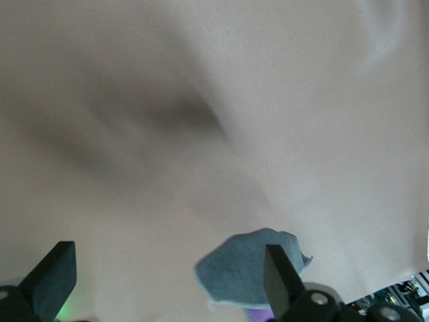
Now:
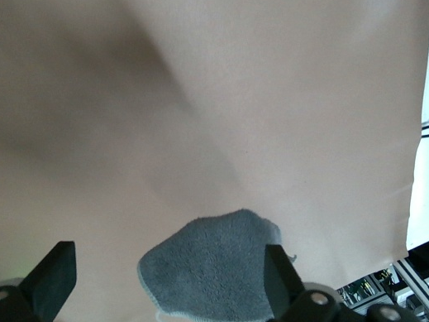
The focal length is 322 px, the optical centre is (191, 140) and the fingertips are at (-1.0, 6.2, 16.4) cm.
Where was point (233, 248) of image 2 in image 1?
[259, 255]
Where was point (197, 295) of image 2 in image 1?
[236, 287]
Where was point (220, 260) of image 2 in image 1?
[251, 263]
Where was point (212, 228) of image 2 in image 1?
[244, 242]
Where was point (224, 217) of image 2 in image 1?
[252, 234]
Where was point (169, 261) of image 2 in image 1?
[216, 266]
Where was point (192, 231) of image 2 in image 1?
[230, 244]
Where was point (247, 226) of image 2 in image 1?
[268, 239]
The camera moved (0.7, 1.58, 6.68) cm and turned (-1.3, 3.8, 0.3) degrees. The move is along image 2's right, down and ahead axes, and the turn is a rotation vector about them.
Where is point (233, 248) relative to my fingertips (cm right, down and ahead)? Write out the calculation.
In image 1: (259, 255)
Lens distortion: small
Without the rotation = (259, 255) rotated by (1.3, -3.8, -0.3) degrees = (237, 245)
Shift in x = 237 − 233 = 4 px, too small to triangulate
Estimated depth ≈ 22.8 cm
Right of the camera = (x − centre x) × depth / focal length = (233 − 191) × 22.8 / 322 = 3.0 cm
Down from the camera = (y − centre y) × depth / focal length = (248 − 140) × 22.8 / 322 = 7.6 cm
Offset = (right, down, depth) − fingertips = (3.0, 7.6, 22.8) − (-1.0, 6.2, 16.4) = (4.0, 1.4, 6.4) cm
Between the fingers? no
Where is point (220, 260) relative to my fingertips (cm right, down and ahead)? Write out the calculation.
In image 1: (251, 263)
Lens distortion: small
Without the rotation = (251, 263) rotated by (1.3, -3.8, -0.3) degrees = (229, 253)
Shift in x = 229 − 220 = 9 px, too small to triangulate
Estimated depth ≈ 22.3 cm
Right of the camera = (x − centre x) × depth / focal length = (220 − 191) × 22.3 / 322 = 2.0 cm
Down from the camera = (y − centre y) × depth / focal length = (260 − 140) × 22.3 / 322 = 8.3 cm
Offset = (right, down, depth) − fingertips = (2.0, 8.3, 22.3) − (-1.0, 6.2, 16.4) = (3.0, 2.1, 5.9) cm
Between the fingers? no
